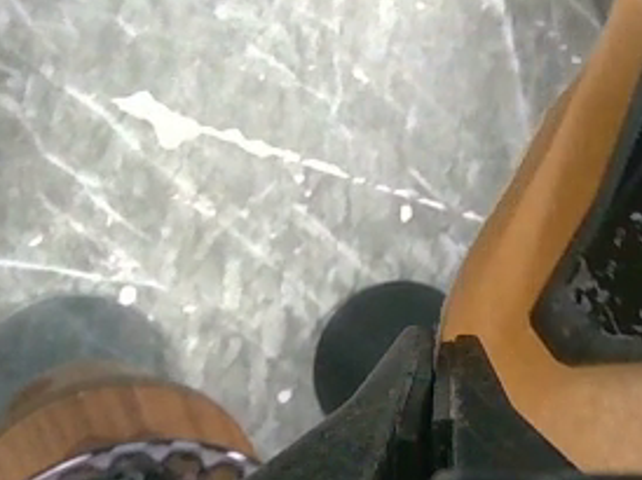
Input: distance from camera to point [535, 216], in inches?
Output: 6.3 in.
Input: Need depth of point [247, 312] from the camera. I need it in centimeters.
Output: 46.6 cm.
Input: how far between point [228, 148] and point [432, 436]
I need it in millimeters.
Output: 353 mm.
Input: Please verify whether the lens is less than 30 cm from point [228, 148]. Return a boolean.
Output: False
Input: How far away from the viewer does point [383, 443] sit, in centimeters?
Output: 9.4 cm.
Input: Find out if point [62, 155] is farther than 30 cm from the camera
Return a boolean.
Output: True
